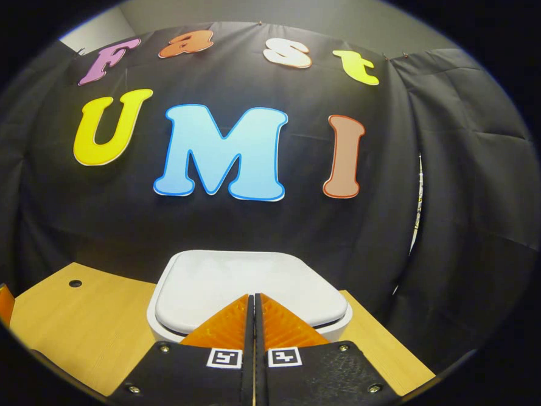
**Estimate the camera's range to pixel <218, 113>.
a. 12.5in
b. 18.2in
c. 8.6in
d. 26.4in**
b. 18.2in

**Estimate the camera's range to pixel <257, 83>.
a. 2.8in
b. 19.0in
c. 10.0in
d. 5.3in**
b. 19.0in

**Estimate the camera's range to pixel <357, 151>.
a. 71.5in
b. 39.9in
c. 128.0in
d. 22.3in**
d. 22.3in

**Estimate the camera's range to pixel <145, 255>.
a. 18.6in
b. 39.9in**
a. 18.6in

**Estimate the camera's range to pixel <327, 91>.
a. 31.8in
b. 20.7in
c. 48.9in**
b. 20.7in

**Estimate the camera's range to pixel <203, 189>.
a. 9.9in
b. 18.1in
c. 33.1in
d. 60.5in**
b. 18.1in

